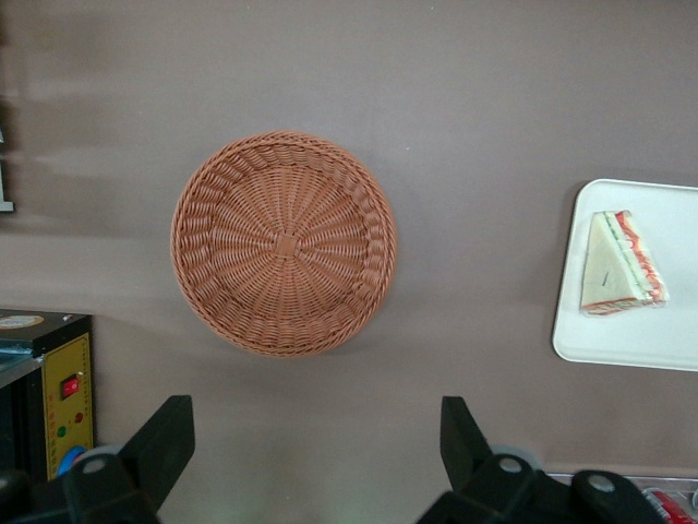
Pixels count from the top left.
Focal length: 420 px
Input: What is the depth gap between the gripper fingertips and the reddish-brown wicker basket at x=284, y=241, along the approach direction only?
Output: 441mm
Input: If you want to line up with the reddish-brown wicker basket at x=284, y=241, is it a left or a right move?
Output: left
